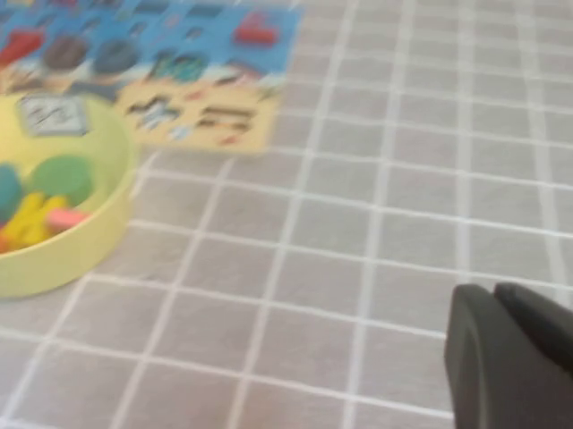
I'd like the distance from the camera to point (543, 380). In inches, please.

3.0 in

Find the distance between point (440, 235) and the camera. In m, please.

0.298 m

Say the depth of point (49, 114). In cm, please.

31.5 cm

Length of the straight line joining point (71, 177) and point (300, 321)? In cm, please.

15.6 cm

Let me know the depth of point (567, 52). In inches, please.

16.2 in

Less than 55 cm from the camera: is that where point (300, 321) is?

Yes

